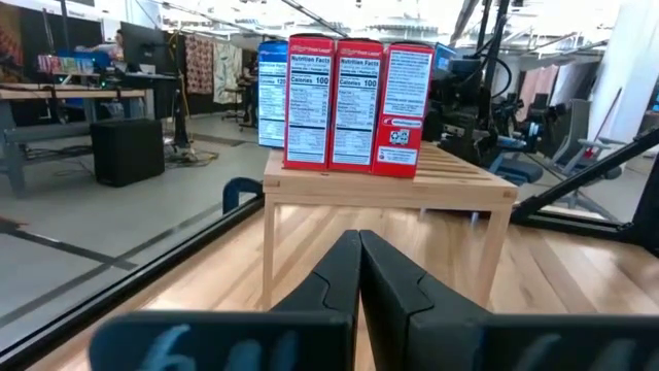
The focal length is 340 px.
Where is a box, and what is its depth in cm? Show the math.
Location: (408, 57)
Edges: (394, 175), (410, 43)
Size in pixels = sqrt((410 - 394)^2 + (175 - 43)^2) = 133 px
Real size ≈ 11.9 cm
Depth = focal length * real size / size in pixels = 340 * 11.9 / 133 = 30.4 cm
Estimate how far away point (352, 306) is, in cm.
6.0
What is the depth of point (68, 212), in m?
2.472
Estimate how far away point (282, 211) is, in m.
0.648
